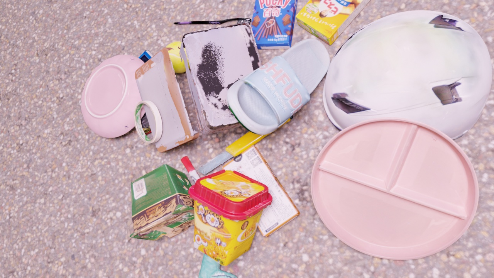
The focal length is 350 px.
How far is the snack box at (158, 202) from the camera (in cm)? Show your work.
Edge pixels: (162, 165), (162, 237)
Physical size ≈ 13.4 cm
Apparent size = 237 − 165 = 72 px
Depth = focal length × physical size / apparent size = 350 × 13.4 / 72 = 65.1 cm
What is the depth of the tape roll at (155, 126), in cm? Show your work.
Edge pixels: (147, 100), (150, 143)
Physical size ≈ 8.6 cm
Apparent size = √((150 − 147)² + (143 − 100)²) = 43 px
Depth = focal length × physical size / apparent size = 350 × 8.6 / 43 = 70.0 cm
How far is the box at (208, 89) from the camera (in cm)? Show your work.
Edge pixels: (181, 22), (181, 145)
Physical size ≈ 22.8 cm
Apparent size = 145 − 22 = 123 px
Depth = focal length × physical size / apparent size = 350 × 22.8 / 123 = 64.9 cm
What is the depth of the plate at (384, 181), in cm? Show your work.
Edge pixels: (311, 189), (478, 189)
Physical size ≈ 25.2 cm
Apparent size = 478 − 311 = 167 px
Depth = focal length × physical size / apparent size = 350 × 25.2 / 167 = 52.8 cm
